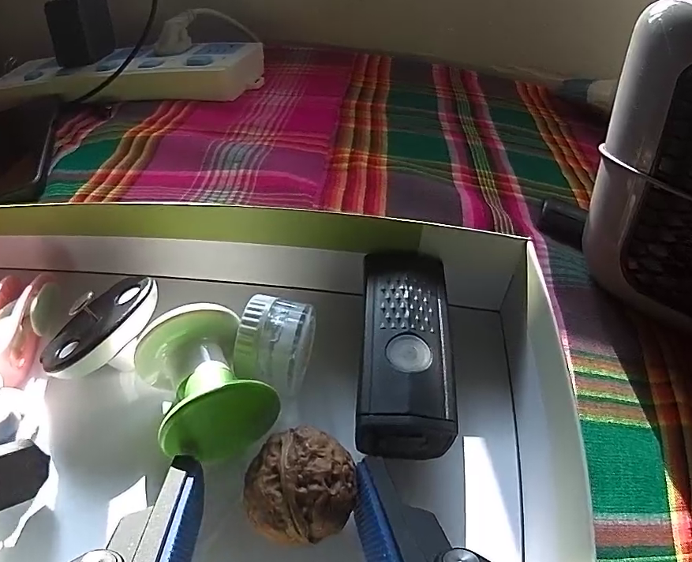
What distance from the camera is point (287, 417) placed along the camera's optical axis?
13.8cm

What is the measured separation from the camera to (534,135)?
31.7 cm

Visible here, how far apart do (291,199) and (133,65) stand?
21.2cm

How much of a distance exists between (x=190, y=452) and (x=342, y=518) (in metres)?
0.041

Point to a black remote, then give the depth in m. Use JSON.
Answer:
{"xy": [405, 356], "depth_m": 0.131}

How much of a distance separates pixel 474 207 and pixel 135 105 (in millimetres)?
246

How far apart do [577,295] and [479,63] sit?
0.309 metres

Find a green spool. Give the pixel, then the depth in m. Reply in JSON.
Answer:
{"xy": [215, 390], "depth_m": 0.108}

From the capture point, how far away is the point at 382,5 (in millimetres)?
396

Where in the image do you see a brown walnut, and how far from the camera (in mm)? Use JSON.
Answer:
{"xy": [300, 495], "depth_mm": 101}

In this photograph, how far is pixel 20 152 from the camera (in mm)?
250

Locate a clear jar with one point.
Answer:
(277, 336)

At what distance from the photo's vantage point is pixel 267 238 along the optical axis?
163 mm

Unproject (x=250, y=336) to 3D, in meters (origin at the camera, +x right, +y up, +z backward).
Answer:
(-0.026, -0.015, -0.128)

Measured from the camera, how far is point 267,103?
1.041 feet

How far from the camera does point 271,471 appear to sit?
105mm

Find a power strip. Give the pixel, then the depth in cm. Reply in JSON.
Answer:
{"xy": [133, 76], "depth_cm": 31.3}

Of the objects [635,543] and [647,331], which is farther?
[647,331]

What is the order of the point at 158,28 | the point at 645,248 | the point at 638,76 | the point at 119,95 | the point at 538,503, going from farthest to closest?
1. the point at 158,28
2. the point at 119,95
3. the point at 645,248
4. the point at 638,76
5. the point at 538,503

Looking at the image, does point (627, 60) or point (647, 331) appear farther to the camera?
point (647, 331)

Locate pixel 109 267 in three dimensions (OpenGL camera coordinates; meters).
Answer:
(-0.092, 0.007, -0.174)

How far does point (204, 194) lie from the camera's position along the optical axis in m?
0.227

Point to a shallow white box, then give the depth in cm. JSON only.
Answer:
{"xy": [197, 210], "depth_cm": 15.7}
